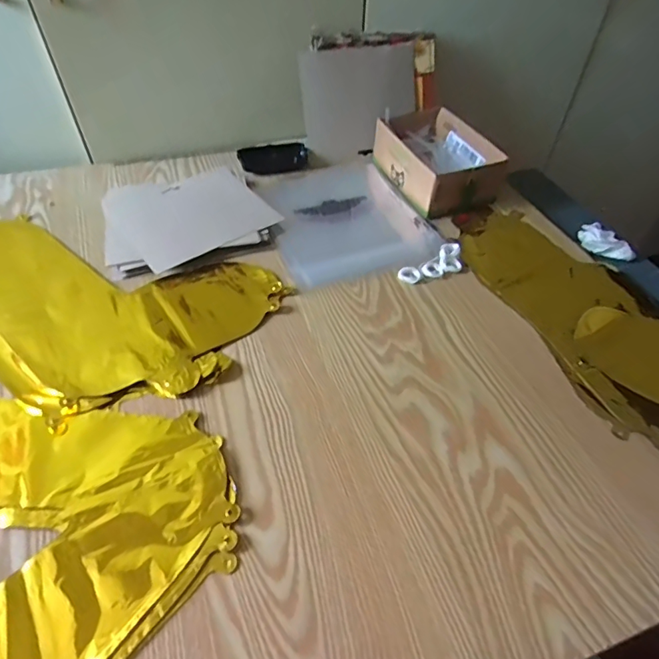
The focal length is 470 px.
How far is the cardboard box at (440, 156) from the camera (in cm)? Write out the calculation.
Opposite edges: (373, 159), (508, 159)
Physical size ≈ 20.7 cm
Apparent size = 508 - 373 = 135 px
Distance from the camera = focal length * physical size / apparent size = 470 * 20.7 / 135 = 72.1 cm
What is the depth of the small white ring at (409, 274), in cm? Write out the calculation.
Opposite edges: (397, 276), (422, 276)
Physical size ≈ 3.2 cm
Apparent size = 422 - 397 = 25 px
Distance from the camera = focal length * physical size / apparent size = 470 * 3.2 / 25 = 60.2 cm
